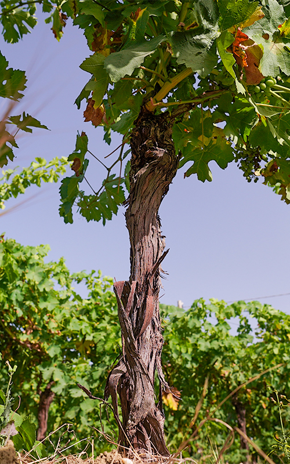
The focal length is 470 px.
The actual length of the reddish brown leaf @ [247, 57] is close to 0.09 meters.
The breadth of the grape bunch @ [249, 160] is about 0.07 meters.
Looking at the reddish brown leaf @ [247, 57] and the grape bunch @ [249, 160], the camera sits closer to the reddish brown leaf.
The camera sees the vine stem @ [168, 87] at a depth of 0.86 meters.
